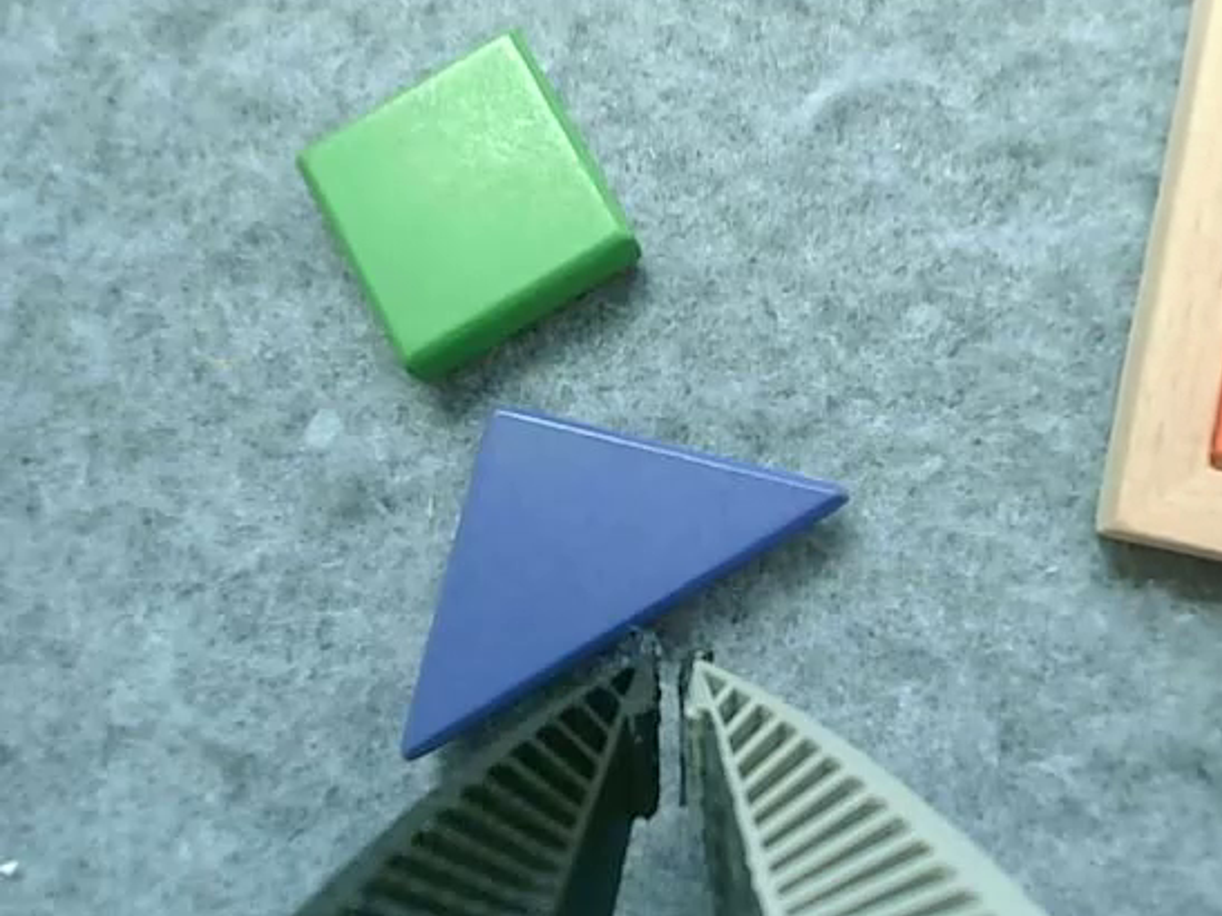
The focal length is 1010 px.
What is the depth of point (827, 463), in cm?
13.5
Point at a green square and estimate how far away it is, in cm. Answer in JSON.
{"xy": [472, 202], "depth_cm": 13.4}
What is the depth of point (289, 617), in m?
0.140
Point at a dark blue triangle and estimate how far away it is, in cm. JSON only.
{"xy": [593, 559], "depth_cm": 12.7}
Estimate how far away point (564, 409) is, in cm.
13.9
